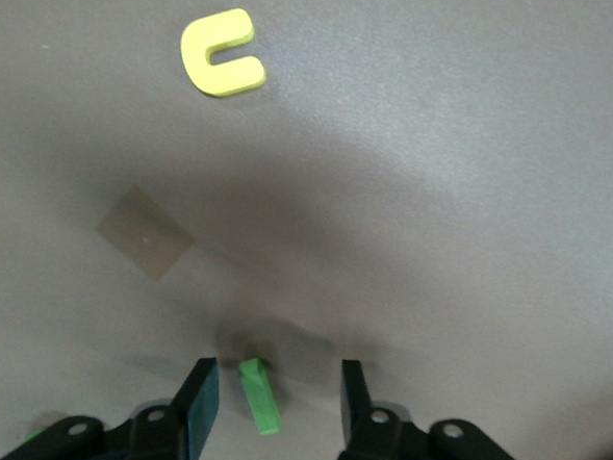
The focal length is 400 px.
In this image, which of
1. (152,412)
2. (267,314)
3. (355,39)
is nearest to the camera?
(152,412)

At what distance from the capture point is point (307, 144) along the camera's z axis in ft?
0.471

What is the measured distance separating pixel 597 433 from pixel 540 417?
26mm

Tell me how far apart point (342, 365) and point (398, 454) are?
0.165ft

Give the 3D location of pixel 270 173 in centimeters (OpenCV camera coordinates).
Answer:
(-1.3, -2.0, 14.5)

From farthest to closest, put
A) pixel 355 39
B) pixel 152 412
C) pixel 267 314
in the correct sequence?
pixel 267 314
pixel 355 39
pixel 152 412

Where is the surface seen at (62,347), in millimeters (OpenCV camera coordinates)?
(-97, 47, 159)

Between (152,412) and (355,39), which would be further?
(355,39)

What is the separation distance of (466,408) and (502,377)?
20 mm

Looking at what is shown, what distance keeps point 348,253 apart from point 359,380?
45mm

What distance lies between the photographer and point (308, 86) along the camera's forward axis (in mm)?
139

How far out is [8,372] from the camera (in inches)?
6.34

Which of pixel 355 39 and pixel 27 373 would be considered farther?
pixel 27 373

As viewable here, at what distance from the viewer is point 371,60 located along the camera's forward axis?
0.138 m

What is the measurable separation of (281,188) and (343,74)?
45 mm

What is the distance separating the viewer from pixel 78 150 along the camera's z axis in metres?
0.143

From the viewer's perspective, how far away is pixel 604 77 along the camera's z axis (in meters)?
0.139

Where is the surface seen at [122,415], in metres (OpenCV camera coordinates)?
(-0.077, 0.077, 0.166)

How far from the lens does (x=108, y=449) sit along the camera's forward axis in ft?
0.353

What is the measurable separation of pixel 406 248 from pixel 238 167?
0.069 meters

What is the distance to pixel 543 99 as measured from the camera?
0.141m

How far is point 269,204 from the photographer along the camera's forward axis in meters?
0.148

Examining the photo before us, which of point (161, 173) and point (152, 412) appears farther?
point (161, 173)
